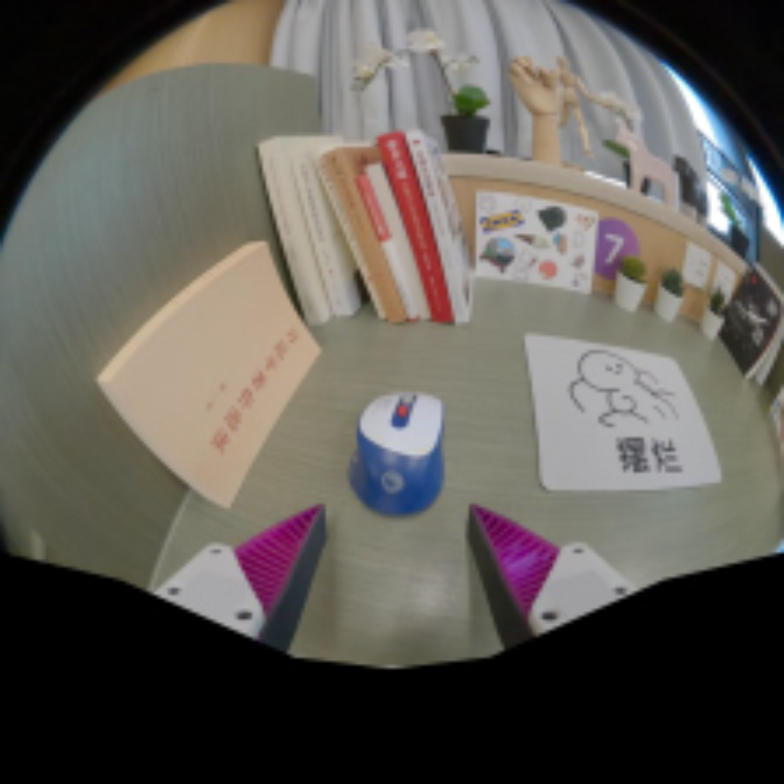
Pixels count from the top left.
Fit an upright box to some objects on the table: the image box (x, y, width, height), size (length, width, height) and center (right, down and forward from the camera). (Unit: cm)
blue and white mouse: [350, 392, 94, 122]; [9.2, 6.8, 4.0]; [0.4, 4.4, 22.9] cm

